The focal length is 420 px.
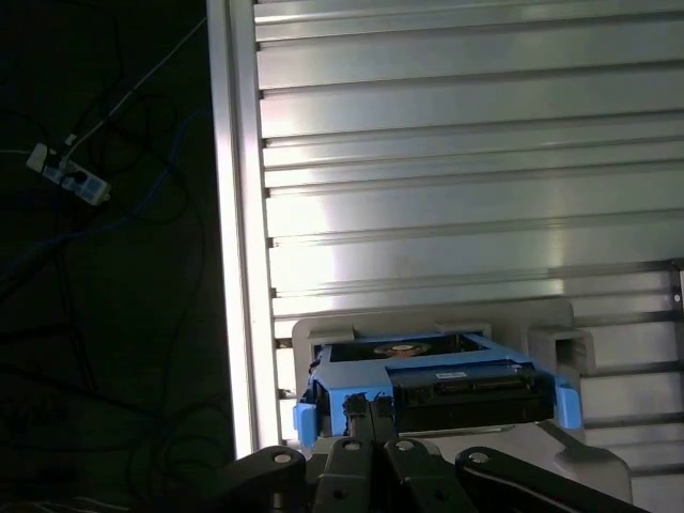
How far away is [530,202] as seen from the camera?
0.329 metres

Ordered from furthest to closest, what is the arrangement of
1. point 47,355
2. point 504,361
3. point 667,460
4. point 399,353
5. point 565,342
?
point 47,355
point 667,460
point 565,342
point 399,353
point 504,361

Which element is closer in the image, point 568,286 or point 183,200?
point 568,286

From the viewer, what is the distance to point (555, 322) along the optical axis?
322 millimetres

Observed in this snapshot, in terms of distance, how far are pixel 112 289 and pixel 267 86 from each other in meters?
0.992

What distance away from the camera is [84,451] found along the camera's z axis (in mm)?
1123

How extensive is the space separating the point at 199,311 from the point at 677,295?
103.6cm

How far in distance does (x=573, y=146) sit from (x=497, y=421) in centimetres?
25.0

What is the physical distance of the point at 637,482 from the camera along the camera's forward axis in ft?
1.060

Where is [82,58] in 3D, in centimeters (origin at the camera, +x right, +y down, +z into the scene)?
(-71.3, -55.9, 115.0)

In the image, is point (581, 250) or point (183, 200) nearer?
point (581, 250)

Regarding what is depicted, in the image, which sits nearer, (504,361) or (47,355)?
(504,361)

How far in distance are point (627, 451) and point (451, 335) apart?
0.176 meters

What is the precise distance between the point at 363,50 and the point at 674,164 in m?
0.261

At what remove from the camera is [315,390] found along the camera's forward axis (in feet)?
0.630

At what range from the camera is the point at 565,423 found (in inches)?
6.50

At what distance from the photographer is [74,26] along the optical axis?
115.2cm

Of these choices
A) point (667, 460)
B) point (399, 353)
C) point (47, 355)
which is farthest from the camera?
point (47, 355)

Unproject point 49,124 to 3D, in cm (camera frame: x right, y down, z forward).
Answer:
(-79.7, -37.4, 114.0)

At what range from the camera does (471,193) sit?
1.083 feet

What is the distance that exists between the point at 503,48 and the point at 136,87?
1.116 metres

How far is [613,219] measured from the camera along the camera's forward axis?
1.078 ft

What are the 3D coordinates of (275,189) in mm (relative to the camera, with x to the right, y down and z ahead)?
(-53, -57, 335)
